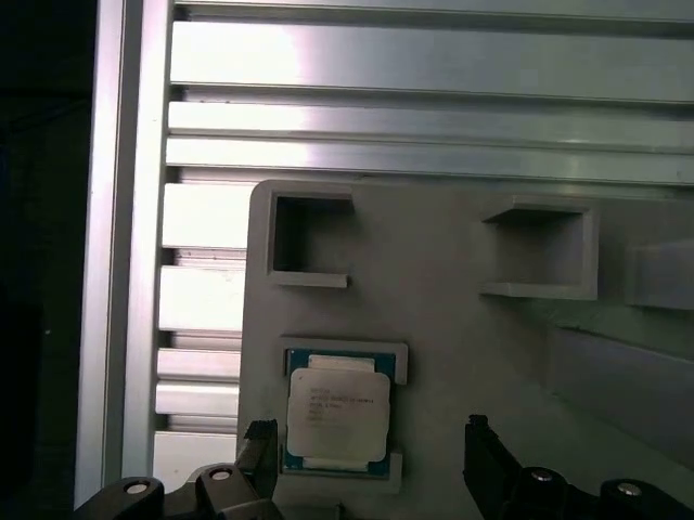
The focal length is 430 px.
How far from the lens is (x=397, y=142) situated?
207 millimetres

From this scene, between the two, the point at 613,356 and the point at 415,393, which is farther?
the point at 415,393

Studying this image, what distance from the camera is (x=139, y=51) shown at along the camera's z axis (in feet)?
0.687

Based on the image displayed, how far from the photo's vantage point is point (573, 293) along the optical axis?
0.521 feet

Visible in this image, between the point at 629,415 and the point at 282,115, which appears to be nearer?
the point at 629,415

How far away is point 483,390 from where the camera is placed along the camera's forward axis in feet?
0.647

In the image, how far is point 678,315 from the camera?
0.198 m

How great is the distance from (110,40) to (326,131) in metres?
0.115

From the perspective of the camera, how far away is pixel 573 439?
0.197 meters

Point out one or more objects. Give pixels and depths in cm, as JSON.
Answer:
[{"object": "cpu", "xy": [337, 416], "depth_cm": 18.2}]

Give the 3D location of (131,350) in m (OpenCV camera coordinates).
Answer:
(-0.103, 0.042, 0.206)

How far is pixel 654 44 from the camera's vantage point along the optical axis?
0.206 metres

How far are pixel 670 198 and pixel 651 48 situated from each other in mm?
74

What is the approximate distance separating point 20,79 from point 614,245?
4.262ft

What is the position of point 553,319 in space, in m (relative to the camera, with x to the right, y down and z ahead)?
(0.096, 0.025, 0.198)

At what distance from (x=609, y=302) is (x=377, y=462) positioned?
0.422ft

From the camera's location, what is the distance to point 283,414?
197 millimetres

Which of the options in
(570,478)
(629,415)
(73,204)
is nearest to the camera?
(629,415)
